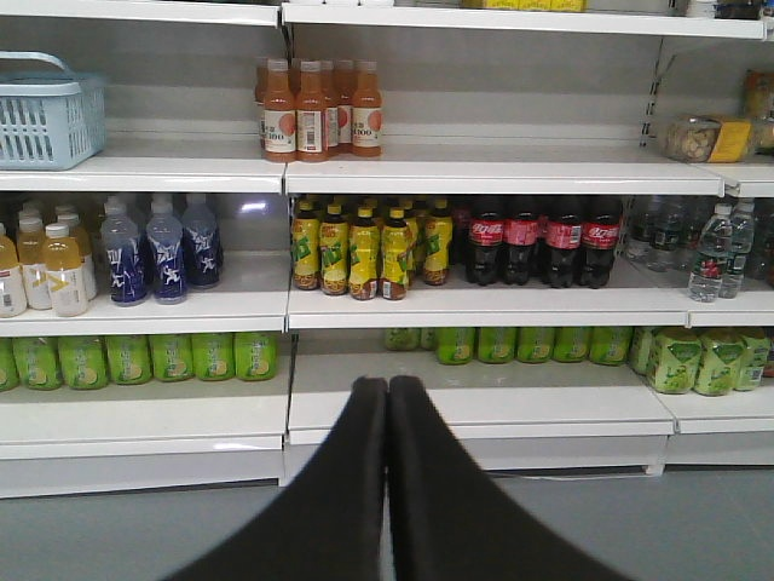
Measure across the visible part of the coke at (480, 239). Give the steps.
Real size ≈ 7.5 cm
Opposite edges: (468, 238), (501, 242)
Size in pixels = sqrt((501 - 468)^2 + (242 - 238)^2) = 33 px
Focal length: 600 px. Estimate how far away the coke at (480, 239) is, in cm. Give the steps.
Distance from the camera = focal length * real size / size in pixels = 600 * 7.5 / 33 = 136.4 cm
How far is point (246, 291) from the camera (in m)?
1.36
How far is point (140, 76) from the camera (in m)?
1.37
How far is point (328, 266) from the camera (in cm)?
132.0
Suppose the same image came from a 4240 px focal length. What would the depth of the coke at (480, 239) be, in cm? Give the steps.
Distance from the camera = focal length * real size / size in pixels = 4240 * 7.5 / 33 = 963.6 cm
